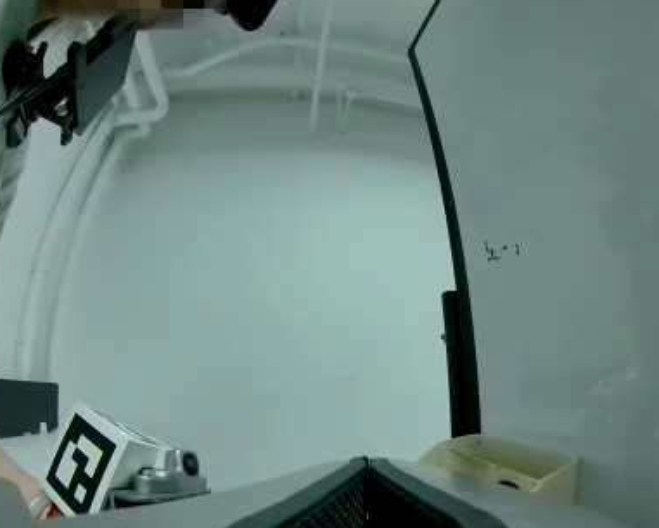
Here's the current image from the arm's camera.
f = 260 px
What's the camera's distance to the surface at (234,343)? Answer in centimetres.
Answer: 151.5
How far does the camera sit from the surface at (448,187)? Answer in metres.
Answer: 0.344
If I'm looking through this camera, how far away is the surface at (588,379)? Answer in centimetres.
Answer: 12.1
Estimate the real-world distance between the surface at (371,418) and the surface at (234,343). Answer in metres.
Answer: 0.958
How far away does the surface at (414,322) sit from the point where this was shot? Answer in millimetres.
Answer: 1652
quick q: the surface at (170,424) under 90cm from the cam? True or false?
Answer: false
